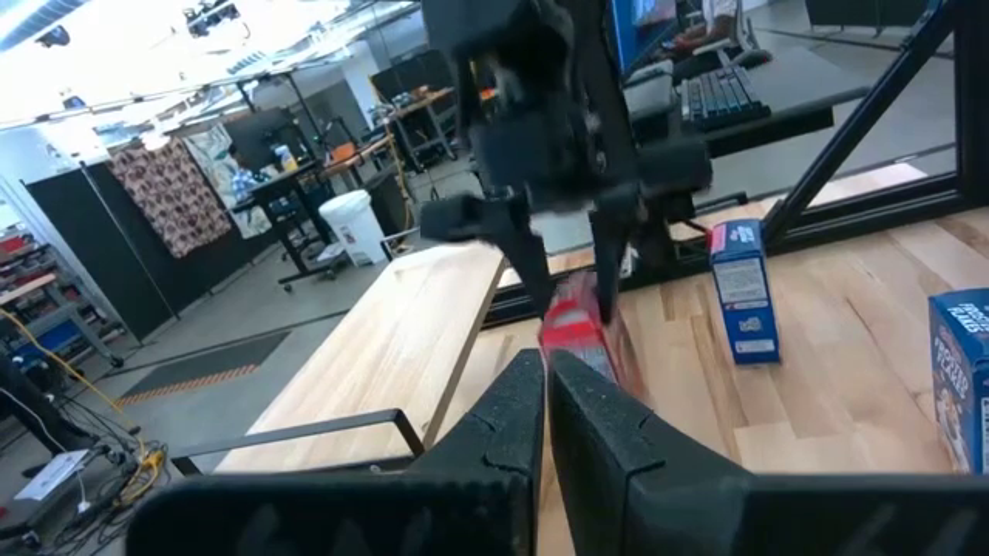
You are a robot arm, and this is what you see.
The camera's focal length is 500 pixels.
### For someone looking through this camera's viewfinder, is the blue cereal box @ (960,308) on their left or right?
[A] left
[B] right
[B] right

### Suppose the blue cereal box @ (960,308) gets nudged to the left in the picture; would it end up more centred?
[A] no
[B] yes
[B] yes

